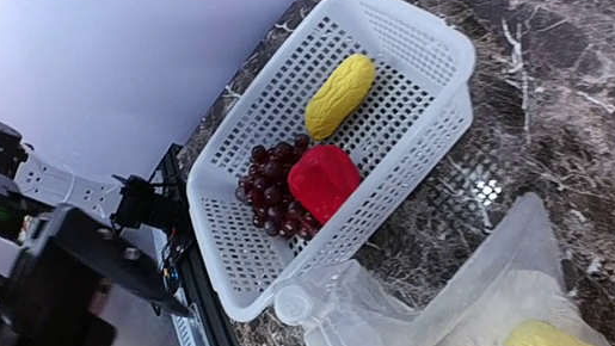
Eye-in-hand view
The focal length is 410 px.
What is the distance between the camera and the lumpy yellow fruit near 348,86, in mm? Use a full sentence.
In camera coordinates, the lumpy yellow fruit near 348,86 has a depth of 484 millimeters.
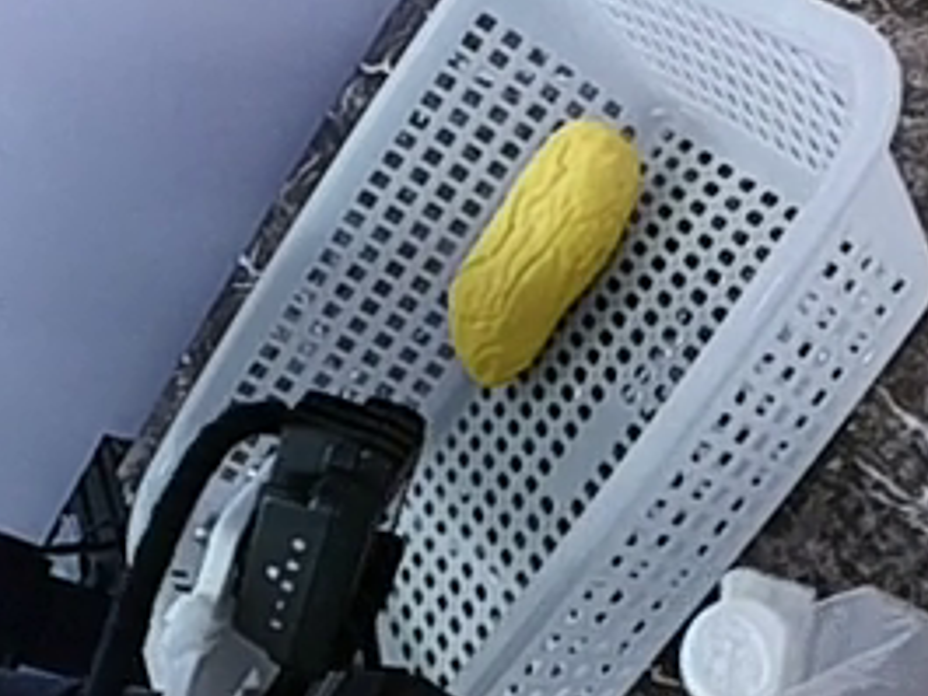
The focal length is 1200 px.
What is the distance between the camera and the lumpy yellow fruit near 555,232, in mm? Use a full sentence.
In camera coordinates, the lumpy yellow fruit near 555,232 has a depth of 463 millimeters.
